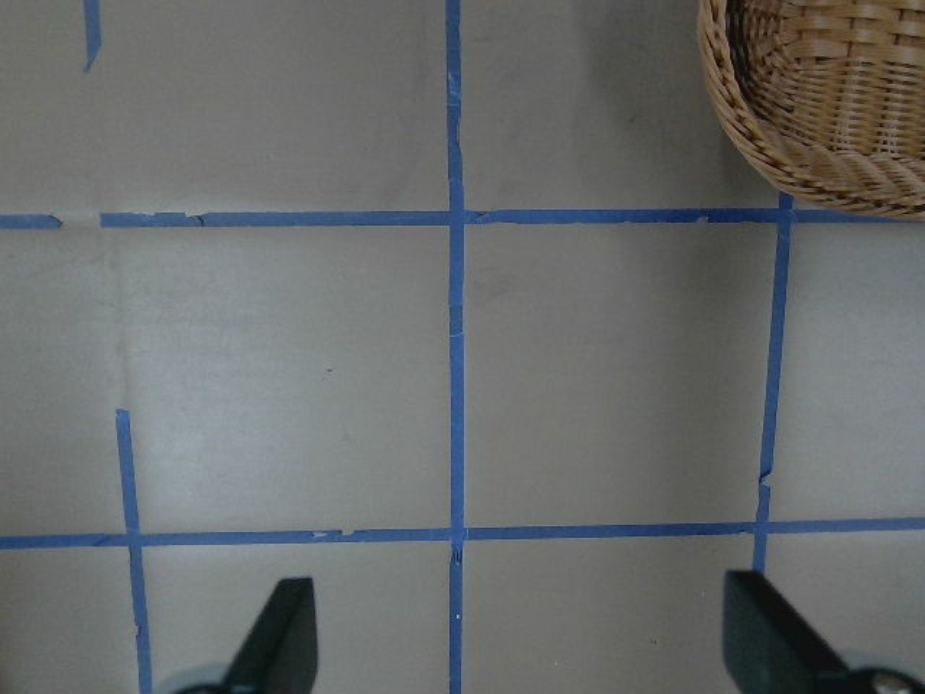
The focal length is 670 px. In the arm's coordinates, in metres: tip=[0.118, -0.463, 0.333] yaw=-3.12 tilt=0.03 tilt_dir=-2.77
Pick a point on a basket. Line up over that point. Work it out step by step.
Basket: pixel (814, 80)
Going straight down, the gripper lands at: (469, 379)
Offset right in the image ≈ 0.237 m
Offset up in the image ≈ 0.202 m
Image right, in the arm's axes = (cos(yaw), sin(yaw)) = (cos(-3.12), sin(-3.12)) = (-1.000, -0.022)
Image up, in the arm's axes = (-sin(yaw), cos(yaw)) = (0.022, -1.000)
Move = offset right × image right + offset up × image up = 0.237 × (-1.000, -0.022) + 0.202 × (0.022, -1.000) = (-0.233, -0.207) m
New position = tip + move = (0.118, -0.463) + (-0.233, -0.207) = (-0.115, -0.670) m
Distance to move = √((-0.233)² + (-0.207)²) = 0.312 m
Already lined up (within 0.02 m)? 0.312 ≥ 0.02, so no
